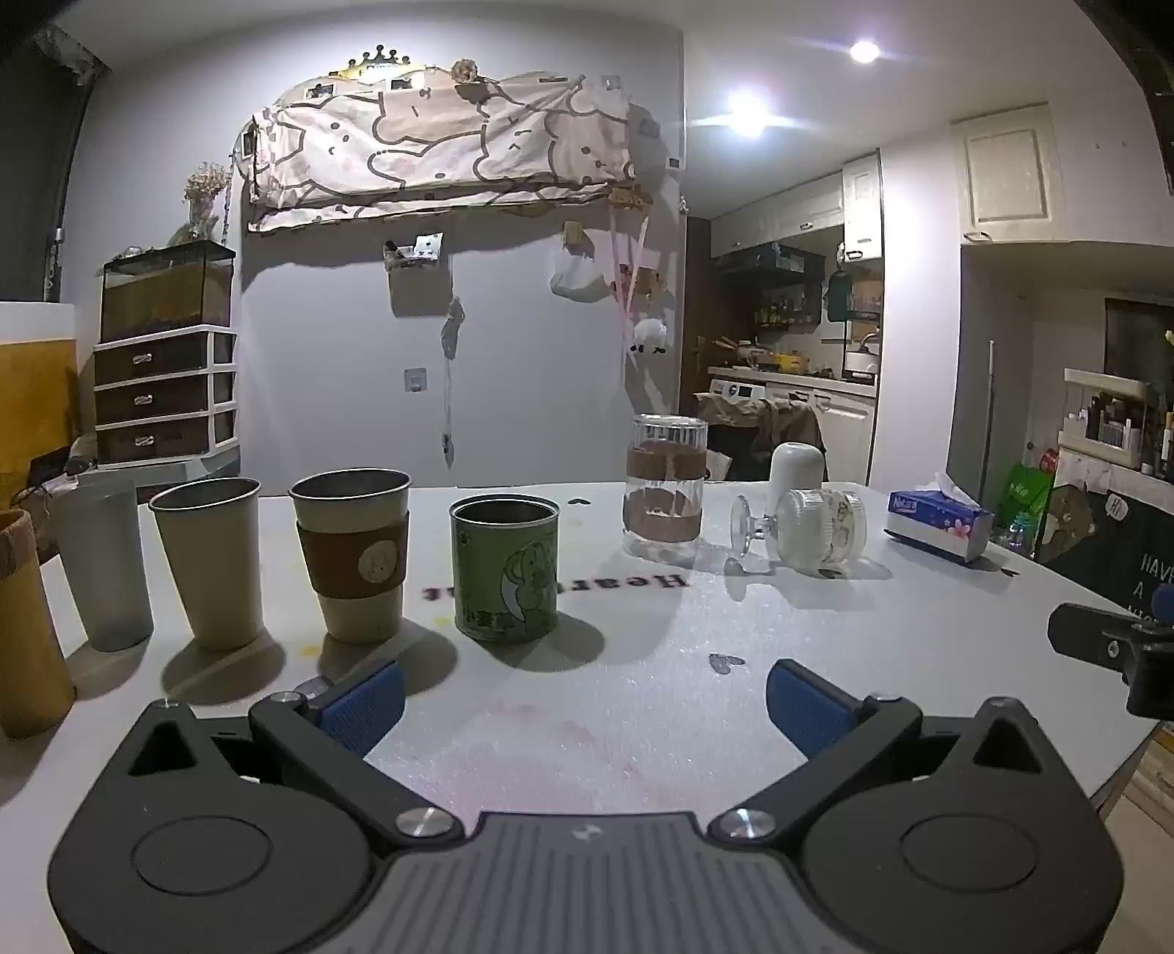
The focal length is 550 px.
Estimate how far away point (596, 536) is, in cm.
57.0
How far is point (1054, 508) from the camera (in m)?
1.262
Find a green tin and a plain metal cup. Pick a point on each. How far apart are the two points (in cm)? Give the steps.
Green tin: pixel (503, 534), depth ≈ 33.2 cm
Plain metal cup: pixel (205, 521), depth ≈ 27.5 cm
Gap across the image ≈ 18.0 cm
Depth gap = 33.2 − 27.5 = 5.7 cm
Distance = √(gap across the image² + depth gap²) = √(18.0² + 5.7²) = 18.9 cm
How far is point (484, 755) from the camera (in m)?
0.248
